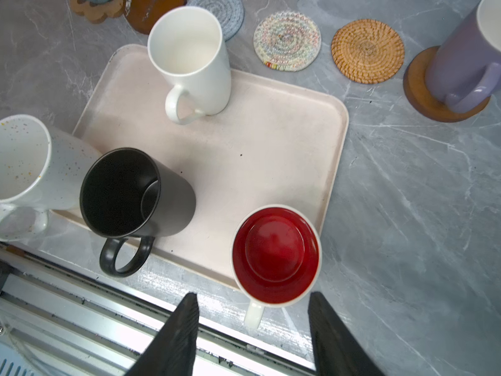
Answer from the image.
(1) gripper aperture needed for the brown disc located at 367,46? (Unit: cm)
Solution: around 10.7 centimeters
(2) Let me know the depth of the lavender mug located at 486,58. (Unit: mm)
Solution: around 216 millimeters
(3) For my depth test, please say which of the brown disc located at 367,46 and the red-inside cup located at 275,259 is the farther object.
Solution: the brown disc
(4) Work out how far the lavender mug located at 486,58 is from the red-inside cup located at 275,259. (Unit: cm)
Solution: around 30.1 centimeters
